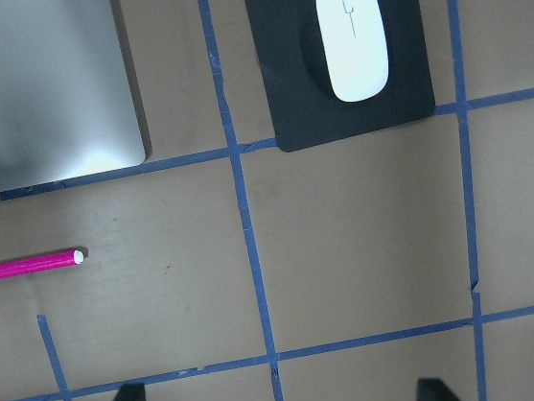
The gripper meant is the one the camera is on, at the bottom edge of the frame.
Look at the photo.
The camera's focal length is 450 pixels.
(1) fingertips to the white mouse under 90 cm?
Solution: Yes
